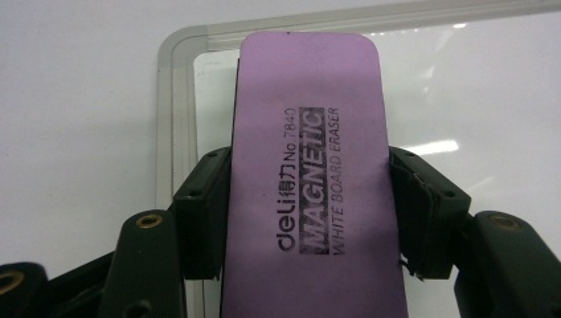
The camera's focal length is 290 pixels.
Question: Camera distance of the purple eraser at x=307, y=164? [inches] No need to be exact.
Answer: It's 3in away.

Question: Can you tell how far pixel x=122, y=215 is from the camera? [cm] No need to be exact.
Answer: Maybe 12cm.

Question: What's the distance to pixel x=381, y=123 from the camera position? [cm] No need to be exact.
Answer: It's about 9cm away.

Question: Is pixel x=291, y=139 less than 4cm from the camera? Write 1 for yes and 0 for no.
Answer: 0

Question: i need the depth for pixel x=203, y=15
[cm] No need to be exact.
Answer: Approximately 17cm.

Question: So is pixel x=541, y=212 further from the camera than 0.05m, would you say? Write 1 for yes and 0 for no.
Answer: 1

